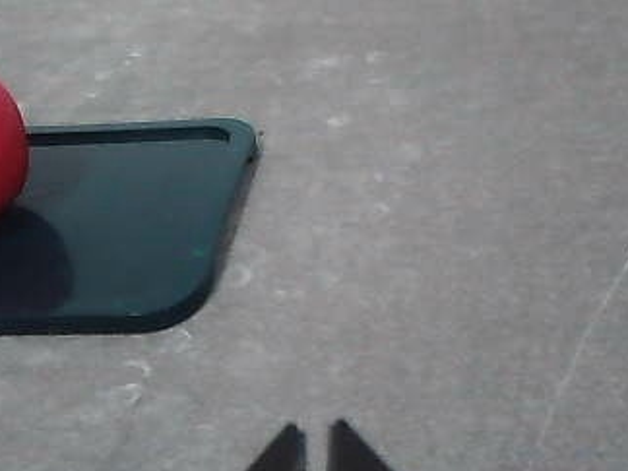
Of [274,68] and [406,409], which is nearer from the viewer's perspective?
[406,409]

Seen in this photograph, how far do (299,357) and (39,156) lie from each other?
8.47 inches

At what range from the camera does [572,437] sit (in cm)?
26.6

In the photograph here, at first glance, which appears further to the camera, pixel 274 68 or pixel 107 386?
pixel 274 68

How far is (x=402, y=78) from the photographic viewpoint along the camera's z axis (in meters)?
0.50

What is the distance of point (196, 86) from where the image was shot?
1.685 feet

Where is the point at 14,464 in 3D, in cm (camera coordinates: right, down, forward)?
(-9.5, 7.3, 27.7)

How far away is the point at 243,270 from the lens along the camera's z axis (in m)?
0.35

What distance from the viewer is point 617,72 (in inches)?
18.76

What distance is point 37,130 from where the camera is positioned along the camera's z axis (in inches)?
18.28

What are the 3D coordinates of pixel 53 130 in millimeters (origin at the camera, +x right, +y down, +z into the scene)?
(-138, -55, 462)

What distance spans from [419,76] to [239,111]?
105mm

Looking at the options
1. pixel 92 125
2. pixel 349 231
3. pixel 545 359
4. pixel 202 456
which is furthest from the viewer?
pixel 92 125

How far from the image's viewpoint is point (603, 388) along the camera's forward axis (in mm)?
283

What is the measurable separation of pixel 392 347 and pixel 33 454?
12.4cm

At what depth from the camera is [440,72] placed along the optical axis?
1.638ft

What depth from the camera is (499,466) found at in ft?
0.85

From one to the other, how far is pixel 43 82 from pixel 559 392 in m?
0.38

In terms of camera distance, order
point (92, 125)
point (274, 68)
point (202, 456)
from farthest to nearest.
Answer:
point (274, 68), point (92, 125), point (202, 456)

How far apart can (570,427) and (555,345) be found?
3.7 centimetres

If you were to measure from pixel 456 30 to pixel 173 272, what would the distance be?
28.6cm

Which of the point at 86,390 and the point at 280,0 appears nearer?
the point at 86,390

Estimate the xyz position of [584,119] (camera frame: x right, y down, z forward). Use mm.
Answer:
(135, -58, 437)
